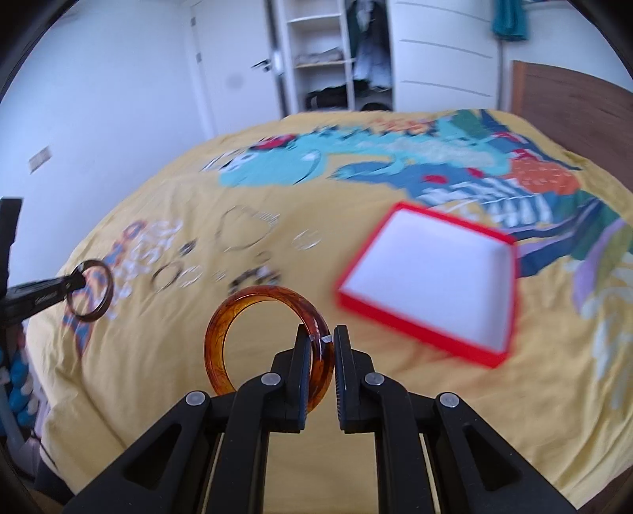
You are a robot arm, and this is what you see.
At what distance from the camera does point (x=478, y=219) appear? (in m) It's roughly 0.361 metres from the lens.
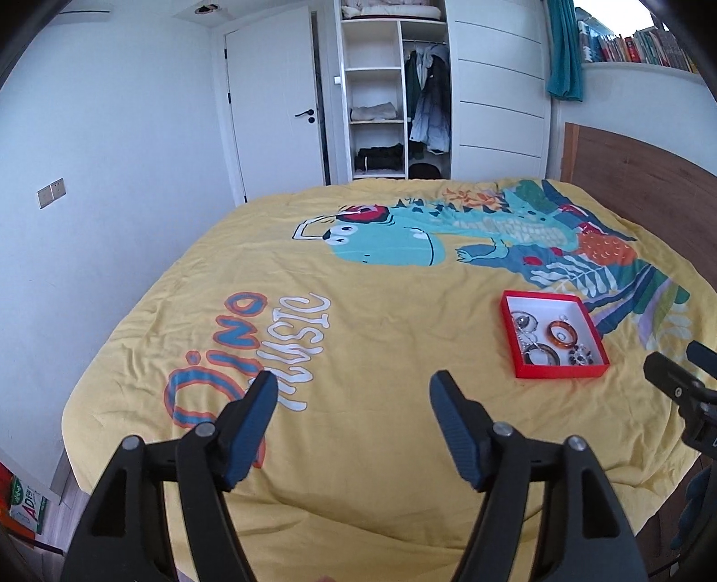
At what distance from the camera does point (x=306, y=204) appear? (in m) It's roughly 1.181 metres from the lens.
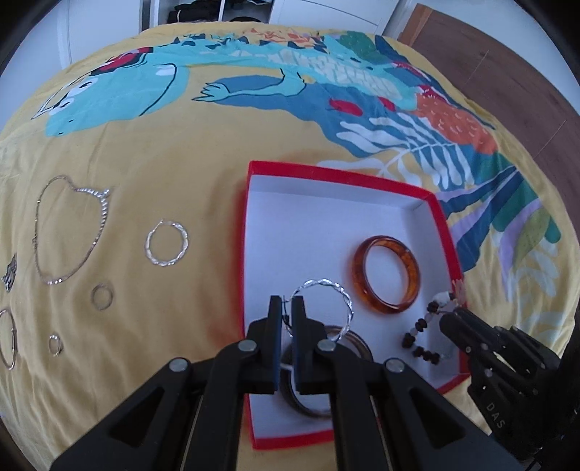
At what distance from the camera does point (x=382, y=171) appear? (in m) It's roughly 0.243 metres from the lens.
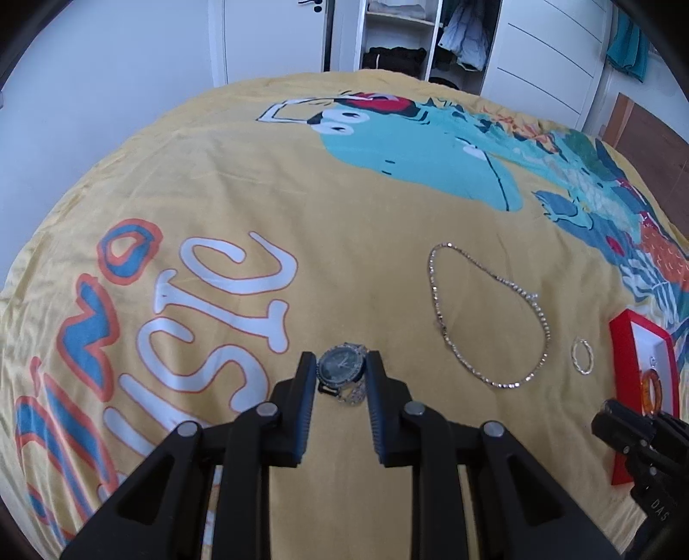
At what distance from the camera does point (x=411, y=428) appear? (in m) It's roughly 0.072 metres from the lens.
